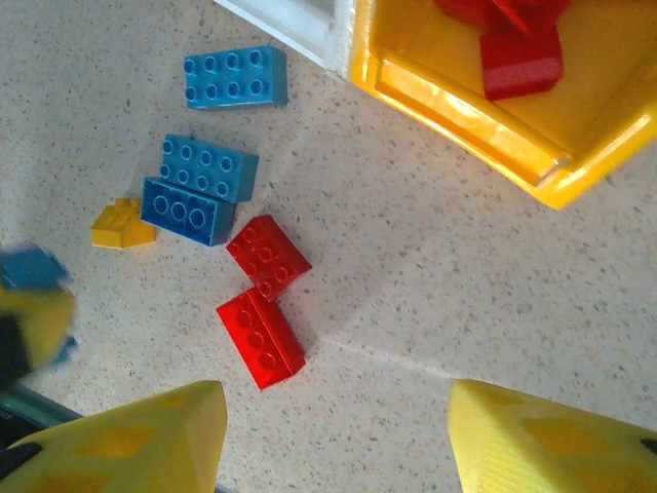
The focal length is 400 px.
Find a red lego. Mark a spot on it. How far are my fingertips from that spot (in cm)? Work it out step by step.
Where the fingertips would meet: at (336, 400), depth ≈ 9.3 cm
Red lego: at (261, 249), depth ≈ 25.2 cm
Forward = object depth - fingertip depth = 25.2 - 9.3 = 15.9 cm
Right of the fingertips ≈ -4.4 cm
Down from the fingertips ≈ -3.6 cm
Total distance = sqrt(forward^2 + right^2 + down^2) = sqrt(15.9^2 + (-4.4)^2 + (-3.6)^2) = 16.9 cm
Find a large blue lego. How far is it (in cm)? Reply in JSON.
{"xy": [242, 77], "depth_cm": 23.9}
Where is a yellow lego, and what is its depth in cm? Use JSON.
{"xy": [119, 228], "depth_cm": 28.6}
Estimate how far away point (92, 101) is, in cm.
31.4
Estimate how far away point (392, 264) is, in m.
0.246
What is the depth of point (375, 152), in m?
0.238
